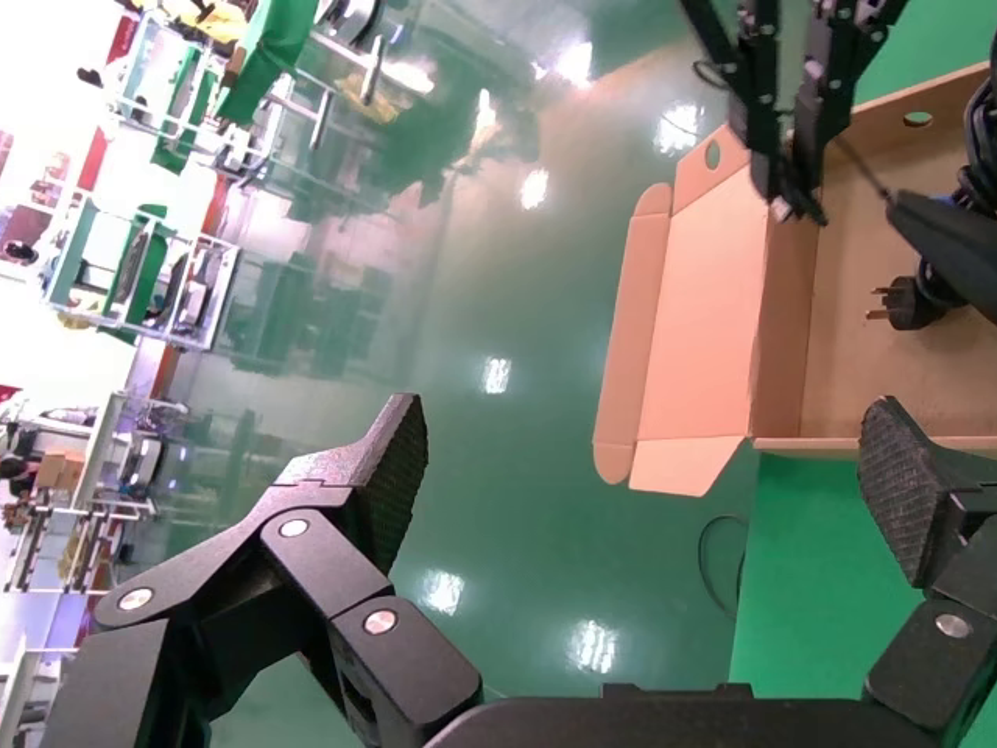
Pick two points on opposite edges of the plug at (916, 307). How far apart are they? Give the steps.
True size ≈ 5.1 cm
Edges: (872, 291), (941, 316)
Apparent size = √((941 - 872)² + (316 - 291)²) = 73 px
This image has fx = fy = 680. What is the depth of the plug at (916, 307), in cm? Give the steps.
Distance from the camera = focal length · true size / apparent size = 680 · 5.1 / 73 = 47.5 cm
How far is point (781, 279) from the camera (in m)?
0.498
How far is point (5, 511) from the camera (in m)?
4.201
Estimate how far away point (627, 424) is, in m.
0.632
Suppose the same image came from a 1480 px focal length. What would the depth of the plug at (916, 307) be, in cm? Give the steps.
Distance from the camera = focal length · true size / apparent size = 1480 · 5.1 / 73 = 103.4 cm
